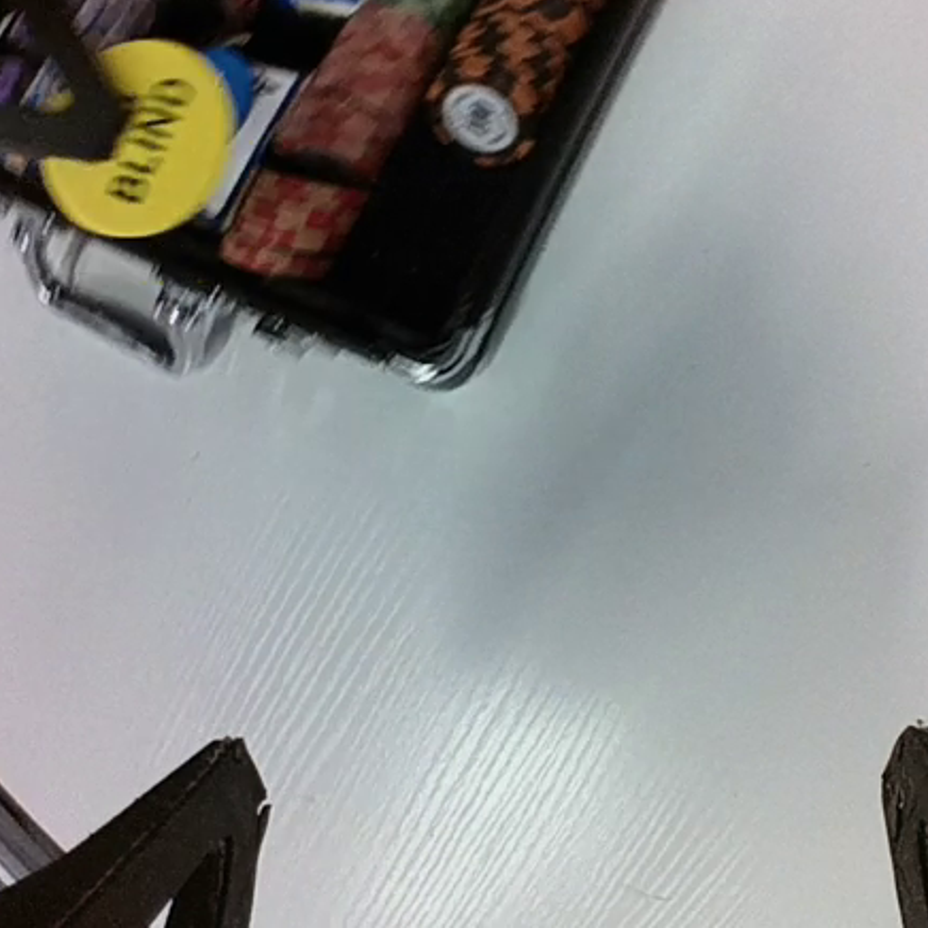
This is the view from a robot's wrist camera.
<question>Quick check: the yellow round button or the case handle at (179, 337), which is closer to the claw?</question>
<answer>Given the yellow round button and the case handle at (179, 337), the closer one to the gripper is the yellow round button.</answer>
